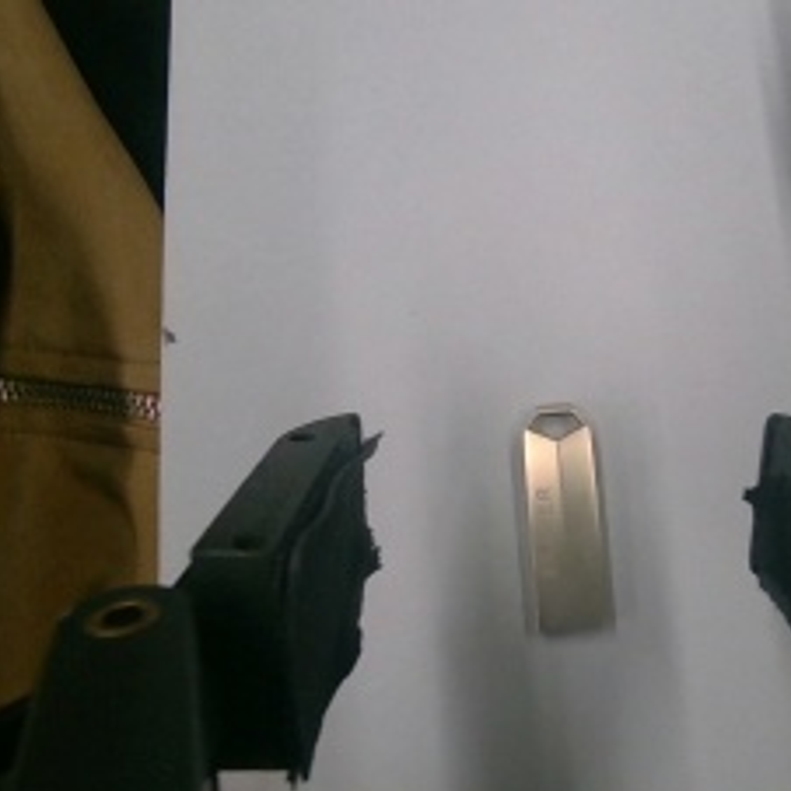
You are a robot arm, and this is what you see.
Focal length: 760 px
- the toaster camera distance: Not in view.
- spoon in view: No.
- small silver USB flash drive in view: Yes.
